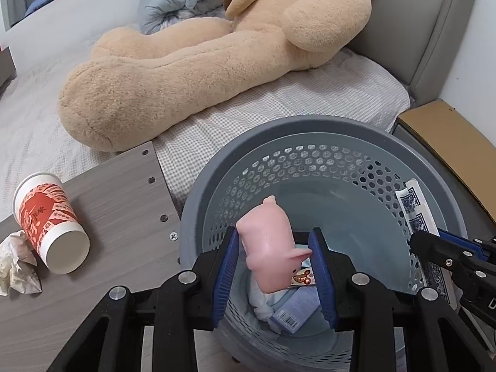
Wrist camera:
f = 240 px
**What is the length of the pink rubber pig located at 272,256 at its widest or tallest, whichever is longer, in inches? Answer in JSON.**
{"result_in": 1.6}

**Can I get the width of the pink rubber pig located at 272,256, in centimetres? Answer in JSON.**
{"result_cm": 2.7}

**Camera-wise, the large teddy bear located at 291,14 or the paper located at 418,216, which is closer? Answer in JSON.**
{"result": "paper"}

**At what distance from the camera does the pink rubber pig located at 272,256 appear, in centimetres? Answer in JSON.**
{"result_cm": 10.7}

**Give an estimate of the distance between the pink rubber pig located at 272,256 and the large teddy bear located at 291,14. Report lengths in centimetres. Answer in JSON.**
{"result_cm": 46.9}

